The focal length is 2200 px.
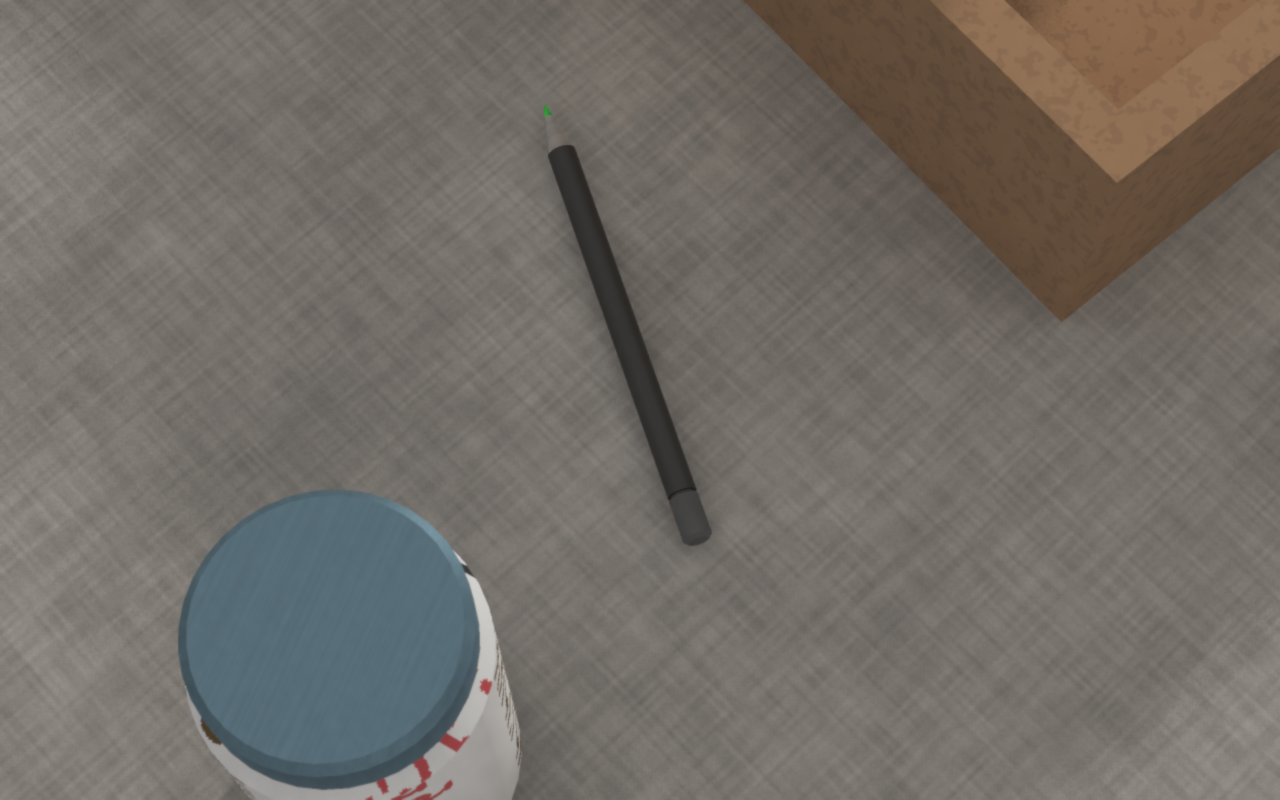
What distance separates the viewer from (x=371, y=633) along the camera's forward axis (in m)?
0.417

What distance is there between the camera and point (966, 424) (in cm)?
54.9

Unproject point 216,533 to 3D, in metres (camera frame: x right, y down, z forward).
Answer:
(-0.104, 0.033, 0.540)

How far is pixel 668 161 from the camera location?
22.75 inches

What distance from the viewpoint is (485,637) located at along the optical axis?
17.14 inches

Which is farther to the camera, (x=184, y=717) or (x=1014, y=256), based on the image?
(x=1014, y=256)

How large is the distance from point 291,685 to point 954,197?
0.235m

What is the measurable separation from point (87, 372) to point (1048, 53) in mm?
250

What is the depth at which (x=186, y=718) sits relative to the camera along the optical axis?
1.714 feet

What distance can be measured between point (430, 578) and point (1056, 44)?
0.258m

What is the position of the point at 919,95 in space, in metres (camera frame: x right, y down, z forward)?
(0.069, -0.075, 0.544)

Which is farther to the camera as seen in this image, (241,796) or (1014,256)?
(1014,256)

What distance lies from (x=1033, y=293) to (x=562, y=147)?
4.99 inches

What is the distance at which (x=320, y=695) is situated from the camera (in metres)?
0.412

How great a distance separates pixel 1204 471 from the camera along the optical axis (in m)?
0.543

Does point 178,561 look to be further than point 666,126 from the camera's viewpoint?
No

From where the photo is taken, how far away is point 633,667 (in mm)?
526
